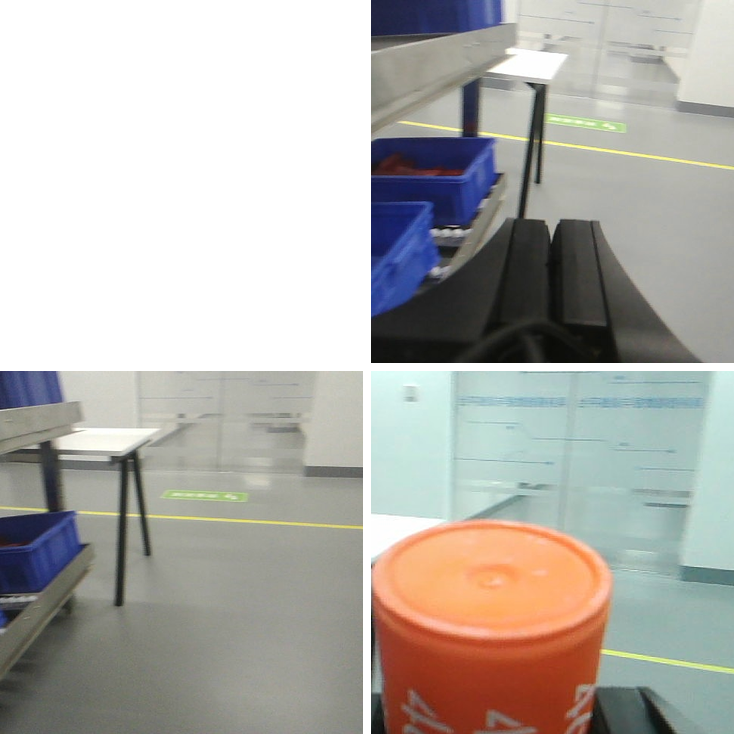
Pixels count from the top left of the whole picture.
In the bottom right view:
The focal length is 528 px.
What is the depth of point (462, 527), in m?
0.112
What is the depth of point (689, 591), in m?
3.726
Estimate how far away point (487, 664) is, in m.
0.077
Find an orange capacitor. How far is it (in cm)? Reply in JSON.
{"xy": [489, 684], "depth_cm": 7.9}
